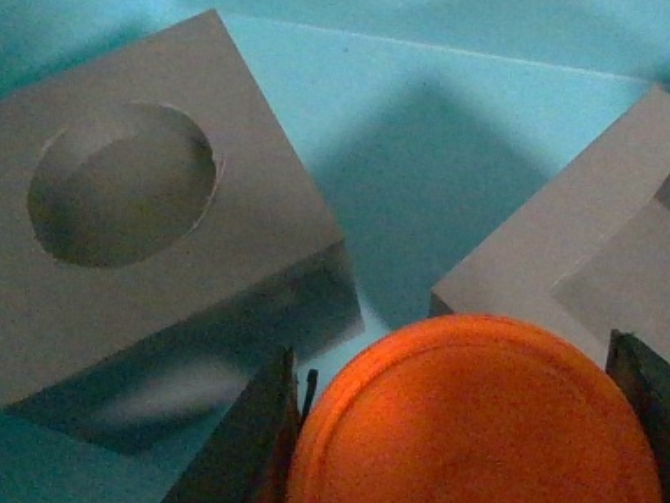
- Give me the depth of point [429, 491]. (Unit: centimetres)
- Roughly 8.1 cm from the viewpoint.
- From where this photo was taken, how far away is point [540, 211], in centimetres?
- About 17.6 cm.
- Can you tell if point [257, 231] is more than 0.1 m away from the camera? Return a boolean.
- true
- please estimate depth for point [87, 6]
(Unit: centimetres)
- About 26.1 cm.
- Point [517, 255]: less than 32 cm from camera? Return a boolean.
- true
